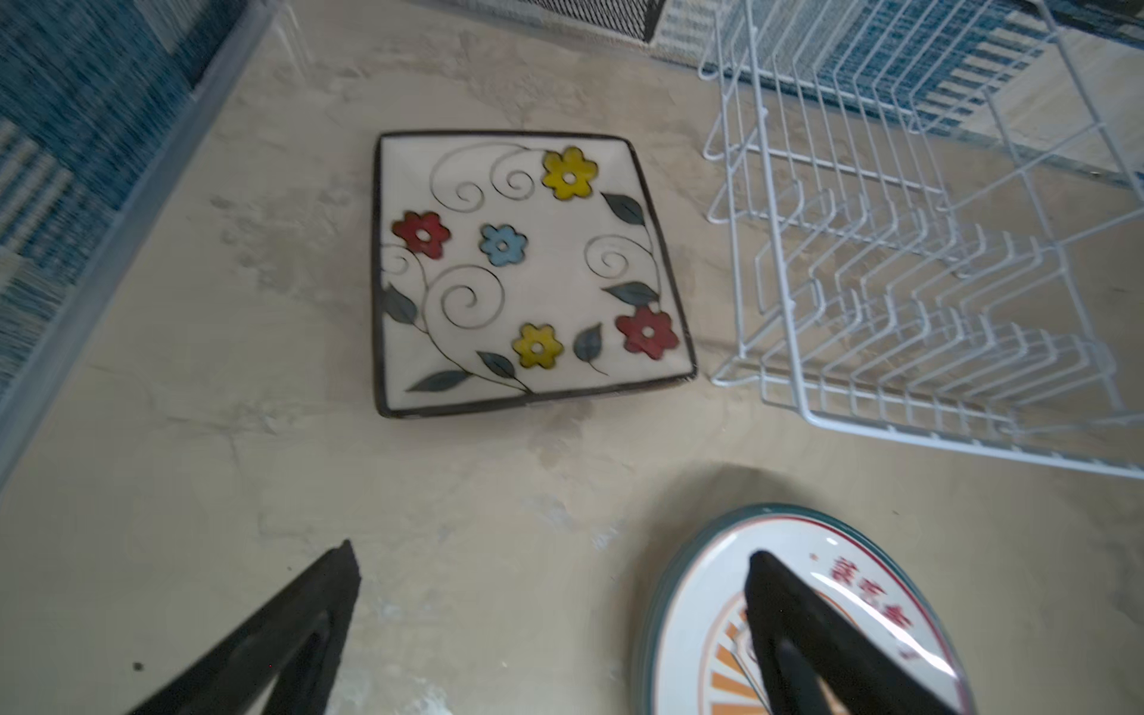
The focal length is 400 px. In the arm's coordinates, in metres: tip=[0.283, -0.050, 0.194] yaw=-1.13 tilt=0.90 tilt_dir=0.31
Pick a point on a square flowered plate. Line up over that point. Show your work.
Square flowered plate: pixel (526, 296)
Going straight down, the gripper lands at: (509, 553)
Error right in the image ~ 0.003 m
Error up in the image ~ 0.154 m
Image right, in the arm's axes = (cos(yaw), sin(yaw)) = (cos(-1.13), sin(-1.13)) = (0.427, -0.904)
Image up, in the arm's axes = (-sin(yaw), cos(yaw)) = (0.904, 0.427)
Move = error right * image right + error up * image up = 0.003 * (0.427, -0.904) + 0.154 * (0.904, 0.427) = (0.140, 0.063) m
Goal = tip + move = (0.283, -0.050) + (0.140, 0.063) = (0.423, 0.013) m
Length of the move = sqrt(0.140**2 + 0.063**2) = 0.154 m
Lined up before moving (within 0.02 m)? 0.154 >= 0.02, so no
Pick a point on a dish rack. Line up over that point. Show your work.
Dish rack: pixel (891, 336)
Going straight down, the gripper lands at: (509, 553)
Error right in the image ~ 0.348 m
Error up in the image ~ 0.166 m
Image right, in the arm's axes = (cos(yaw), sin(yaw)) = (cos(-1.13), sin(-1.13)) = (0.427, -0.904)
Image up, in the arm's axes = (-sin(yaw), cos(yaw)) = (0.904, 0.427)
Move = error right * image right + error up * image up = 0.348 * (0.427, -0.904) + 0.166 * (0.904, 0.427) = (0.299, -0.244) m
Goal = tip + move = (0.283, -0.050) + (0.299, -0.244) = (0.582, -0.294) m
Length of the move = sqrt(0.299**2 + (-0.244)**2) = 0.386 m
Lined up before moving (within 0.02 m)? 0.386 >= 0.02, so no
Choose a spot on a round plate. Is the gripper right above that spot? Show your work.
Round plate: pixel (693, 661)
Going straight down, the gripper lands at: (509, 553)
Error right in the image ~ 0.113 m
Error up in the image ~ -0.056 m
Image right, in the arm's axes = (cos(yaw), sin(yaw)) = (cos(-1.13), sin(-1.13)) = (0.427, -0.904)
Image up, in the arm's axes = (-sin(yaw), cos(yaw)) = (0.904, 0.427)
Move = error right * image right + error up * image up = 0.113 * (0.427, -0.904) + (-0.056) * (0.904, 0.427) = (-0.002, -0.126) m
Goal = tip + move = (0.283, -0.050) + (-0.002, -0.126) = (0.281, -0.176) m
Length of the move = sqrt((-0.002)**2 + (-0.126)**2) = 0.126 m
Lined up (within 0.02 m)? 0.126 >= 0.02, so no
